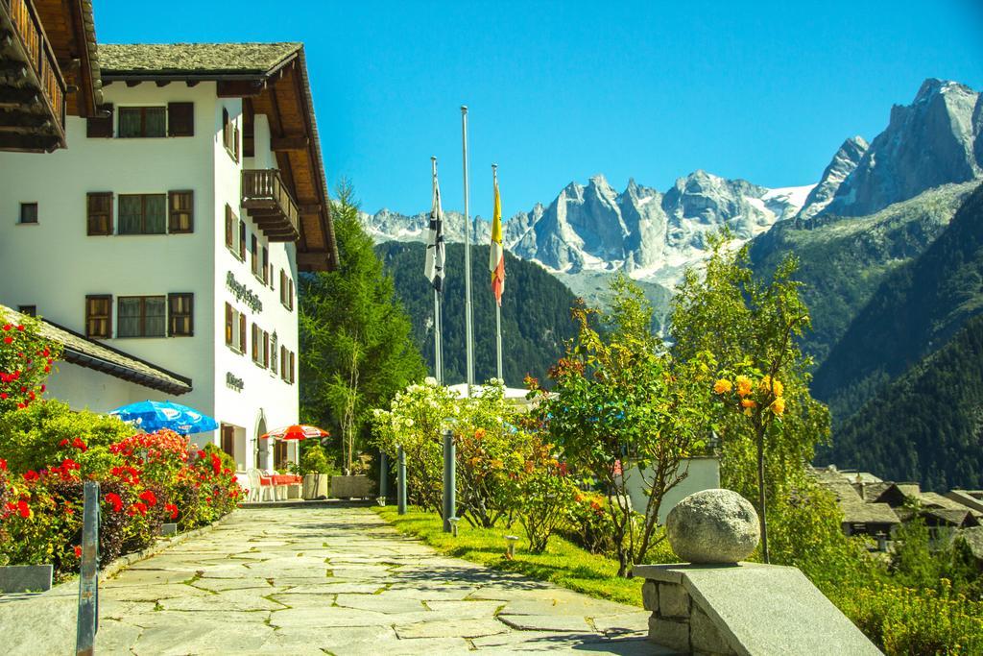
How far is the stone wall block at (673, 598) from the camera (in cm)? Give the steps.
Edges: (673, 583), (673, 616)
Physical size ≈ 21.0 cm
Size in the image = 616 − 583 = 33 px
Focal length ≈ 1080 px
Distance = focal length × physical size / size in the image = 1080 × 21.0 / 33 = 687.3 cm
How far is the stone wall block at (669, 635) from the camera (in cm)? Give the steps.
Edges: (648, 634), (689, 634)
Physical size ≈ 26.7 cm
Size in the image = 689 − 648 = 41 px
Distance = focal length × physical size / size in the image = 1080 × 26.7 / 41 = 703.3 cm
